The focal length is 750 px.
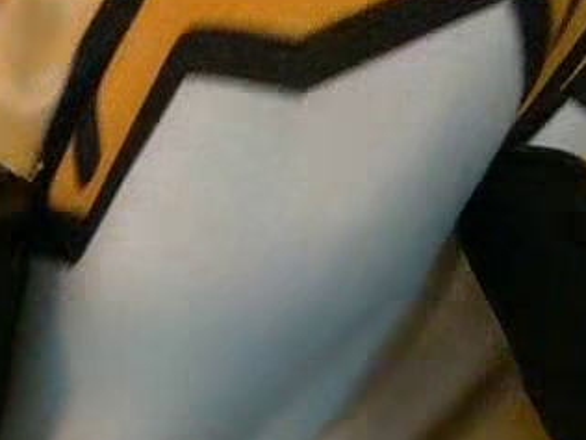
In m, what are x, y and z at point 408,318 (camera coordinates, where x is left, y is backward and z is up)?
(-0.013, -0.090, -0.011)

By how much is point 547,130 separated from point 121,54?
0.054 meters

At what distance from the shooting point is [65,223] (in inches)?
3.22

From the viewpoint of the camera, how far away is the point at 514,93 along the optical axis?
81 millimetres

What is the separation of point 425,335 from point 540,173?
0.023 metres

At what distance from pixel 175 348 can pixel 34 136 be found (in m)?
0.039

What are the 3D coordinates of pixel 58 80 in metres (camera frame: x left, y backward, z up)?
(0.033, -0.100, 0.019)

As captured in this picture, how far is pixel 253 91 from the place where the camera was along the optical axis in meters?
0.074

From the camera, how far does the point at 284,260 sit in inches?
2.98

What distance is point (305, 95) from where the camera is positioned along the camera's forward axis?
0.074 meters

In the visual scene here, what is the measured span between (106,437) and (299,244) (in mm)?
28

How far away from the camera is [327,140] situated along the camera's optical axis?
7.4 cm

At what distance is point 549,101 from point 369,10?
3.3 cm

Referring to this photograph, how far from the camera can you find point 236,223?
0.075 m

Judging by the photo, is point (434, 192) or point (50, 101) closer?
point (434, 192)

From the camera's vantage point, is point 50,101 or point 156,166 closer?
point 156,166

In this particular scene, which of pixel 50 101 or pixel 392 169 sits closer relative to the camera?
pixel 392 169

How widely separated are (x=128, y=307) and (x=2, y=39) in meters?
0.053

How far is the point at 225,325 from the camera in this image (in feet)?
0.250

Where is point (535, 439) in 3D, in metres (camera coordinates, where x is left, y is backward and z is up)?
(-0.027, -0.091, -0.024)

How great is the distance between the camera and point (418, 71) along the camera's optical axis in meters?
0.074
